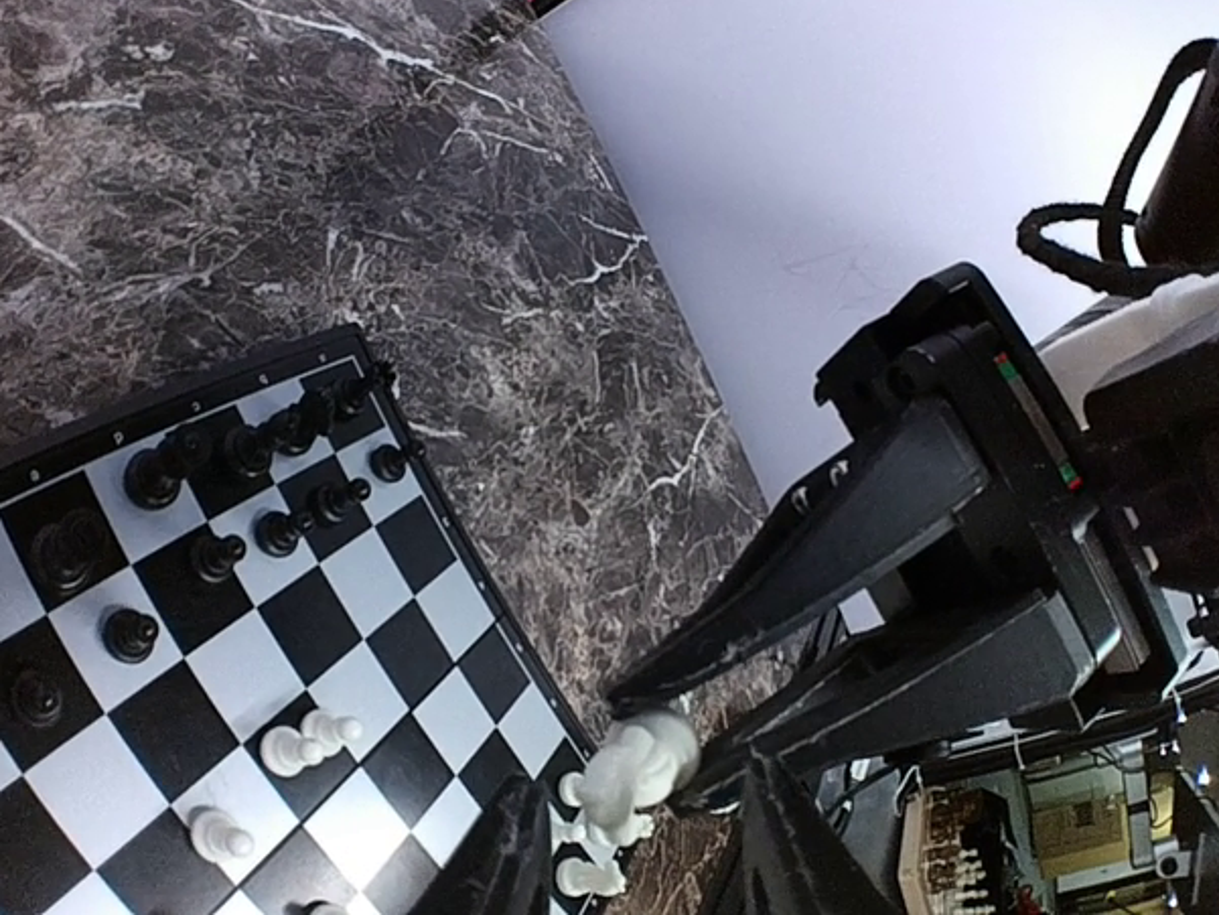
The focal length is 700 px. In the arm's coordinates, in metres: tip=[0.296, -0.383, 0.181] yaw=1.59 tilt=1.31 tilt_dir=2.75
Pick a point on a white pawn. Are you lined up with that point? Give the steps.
White pawn: pixel (287, 751)
Going straight down, the gripper lands at: (220, 799)
Error right in the picture: about 0.016 m
Error up in the picture: about 0.021 m
Picture right, in the arm's axes = (cos(yaw), sin(yaw)) = (cos(1.59), sin(1.59)) = (-0.019, 1.000)
Picture up, in the arm's axes = (-sin(yaw), cos(yaw)) = (-1.000, -0.019)
Move = error right * picture right + error up * picture up = 0.016 * (-0.019, 1.000) + 0.021 * (-1.000, -0.019) = (-0.021, 0.016) m
New position = tip + move = (0.296, -0.383) + (-0.021, 0.016) = (0.275, -0.367) m
Length of the move = sqrt((-0.021)^2 + 0.016^2) = 0.026 m
Lined up (within 0.02 m)? 0.026 >= 0.02, so no
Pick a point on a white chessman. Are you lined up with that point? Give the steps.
White chessman: pixel (646, 757)
Going straight down, the gripper lands at: (220, 799)
Error right in the picture: about 0.006 m
Error up in the picture: about 0.009 m
Picture right, in the arm's axes = (cos(yaw), sin(yaw)) = (cos(1.59), sin(1.59)) = (-0.019, 1.000)
Picture up, in the arm's axes = (-sin(yaw), cos(yaw)) = (-1.000, -0.019)
Move = error right * picture right + error up * picture up = 0.006 * (-0.019, 1.000) + 0.009 * (-1.000, -0.019) = (-0.009, 0.006) m
New position = tip + move = (0.296, -0.383) + (-0.009, 0.006) = (0.287, -0.377) m
Length of the move = sqrt((-0.009)^2 + 0.006^2) = 0.011 m
Lined up (within 0.02 m)? 0.011 < 0.02, so yes
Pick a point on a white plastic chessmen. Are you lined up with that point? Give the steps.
White plastic chessmen: pixel (331, 731)
Going straight down, the gripper lands at: (220, 799)
Error right in the picture: about 0.026 m
Error up in the picture: about 0.030 m
Picture right, in the arm's axes = (cos(yaw), sin(yaw)) = (cos(1.59), sin(1.59)) = (-0.019, 1.000)
Picture up, in the arm's axes = (-sin(yaw), cos(yaw)) = (-1.000, -0.019)
Move = error right * picture right + error up * picture up = 0.026 * (-0.019, 1.000) + 0.030 * (-1.000, -0.019) = (-0.030, 0.025) m
New position = tip + move = (0.296, -0.383) + (-0.030, 0.025) = (0.266, -0.358) m
Length of the move = sqrt((-0.030)^2 + 0.025^2) = 0.039 m
Lined up (within 0.02 m)? 0.039 >= 0.02, so no
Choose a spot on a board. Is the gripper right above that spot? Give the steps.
Board: pixel (380, 621)
Going straight down, the gripper lands at: (220, 799)
Error right in the picture: about 0.049 m
Error up in the picture: about 0.079 m
Picture right, in the arm's axes = (cos(yaw), sin(yaw)) = (cos(1.59), sin(1.59)) = (-0.019, 1.000)
Picture up, in the arm's axes = (-sin(yaw), cos(yaw)) = (-1.000, -0.019)
Move = error right * picture right + error up * picture up = 0.049 * (-0.019, 1.000) + 0.079 * (-1.000, -0.019) = (-0.080, 0.047) m
New position = tip + move = (0.296, -0.383) + (-0.080, 0.047) = (0.216, -0.336) m
Length of the move = sqrt((-0.080)^2 + 0.047^2) = 0.093 m
Lined up (within 0.02 m)? 0.093 >= 0.02, so no
